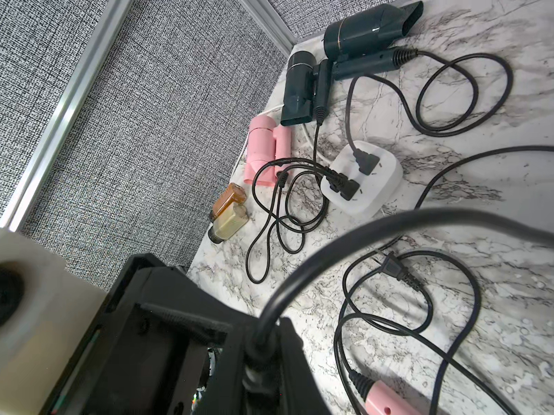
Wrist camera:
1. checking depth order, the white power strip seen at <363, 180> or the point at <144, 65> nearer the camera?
the white power strip seen at <363, 180>
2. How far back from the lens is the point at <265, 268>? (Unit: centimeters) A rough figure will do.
46 centimeters
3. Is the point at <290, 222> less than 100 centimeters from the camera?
yes
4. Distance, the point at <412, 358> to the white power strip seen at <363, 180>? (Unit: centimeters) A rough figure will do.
21 centimeters
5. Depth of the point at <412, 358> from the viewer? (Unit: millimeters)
265 millimeters
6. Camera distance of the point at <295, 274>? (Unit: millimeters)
75 millimeters
